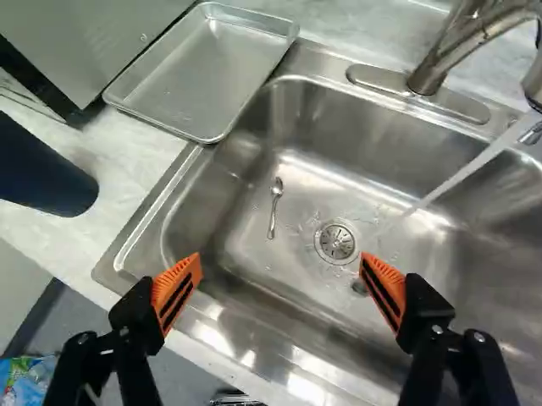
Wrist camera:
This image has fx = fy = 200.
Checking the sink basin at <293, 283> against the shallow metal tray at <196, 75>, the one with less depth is the shallow metal tray.
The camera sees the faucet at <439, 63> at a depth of 29.3 centimeters.
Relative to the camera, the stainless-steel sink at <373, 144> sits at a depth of 43.0 centimeters.
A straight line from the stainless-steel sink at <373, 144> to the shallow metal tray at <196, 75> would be 38.0 centimeters long.
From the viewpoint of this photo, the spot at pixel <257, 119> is 39.7 centimeters away.
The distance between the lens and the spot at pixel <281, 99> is 40.9 centimeters.
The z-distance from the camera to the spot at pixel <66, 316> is 102.9 centimeters.
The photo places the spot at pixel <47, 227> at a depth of 28.5 centimeters.
